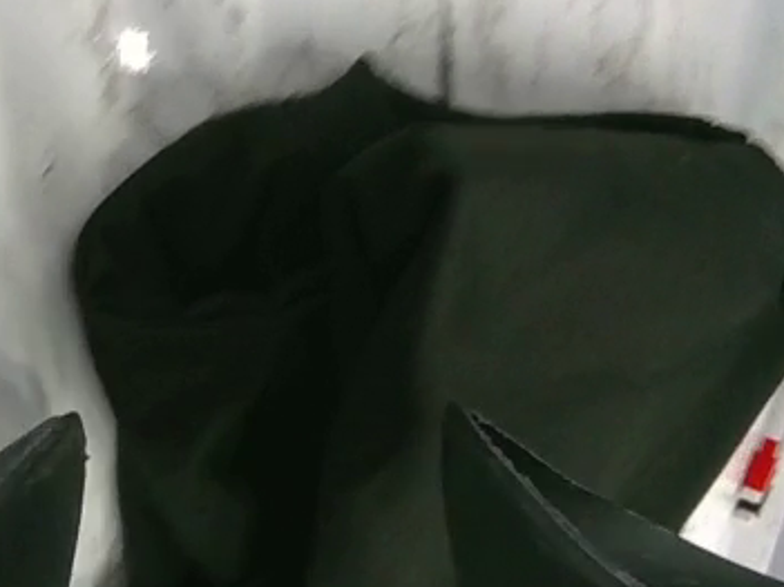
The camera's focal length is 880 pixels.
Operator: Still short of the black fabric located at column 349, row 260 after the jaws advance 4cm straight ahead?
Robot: nope
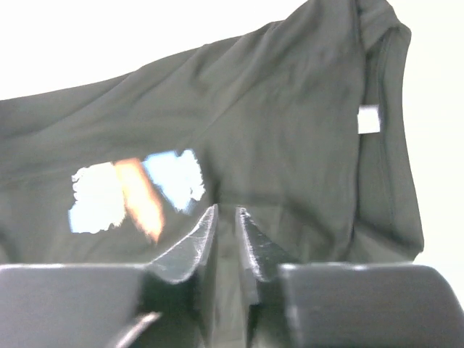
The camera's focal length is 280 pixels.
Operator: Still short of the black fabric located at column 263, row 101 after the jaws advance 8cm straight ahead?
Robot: yep
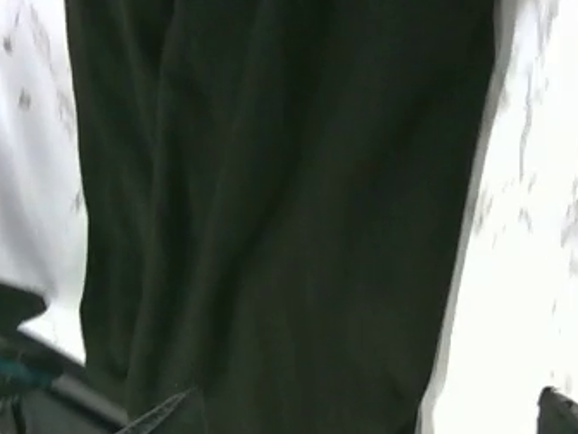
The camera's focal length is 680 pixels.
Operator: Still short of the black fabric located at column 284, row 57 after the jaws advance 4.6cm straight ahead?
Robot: yep
